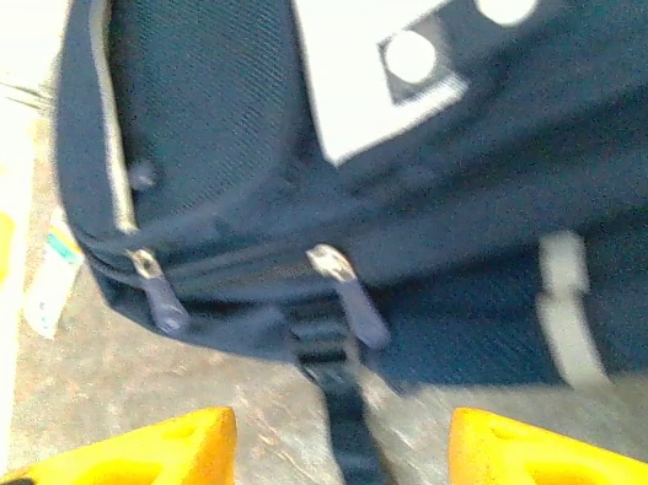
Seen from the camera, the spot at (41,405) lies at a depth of 516 mm.
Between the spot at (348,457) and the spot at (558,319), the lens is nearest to the spot at (558,319).
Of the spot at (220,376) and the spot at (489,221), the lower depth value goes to the spot at (489,221).
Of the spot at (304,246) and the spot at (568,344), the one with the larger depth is the spot at (304,246).
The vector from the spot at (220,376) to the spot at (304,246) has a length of 172 mm.
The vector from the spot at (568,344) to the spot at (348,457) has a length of 137 mm.
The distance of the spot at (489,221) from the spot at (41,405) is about 540 mm.
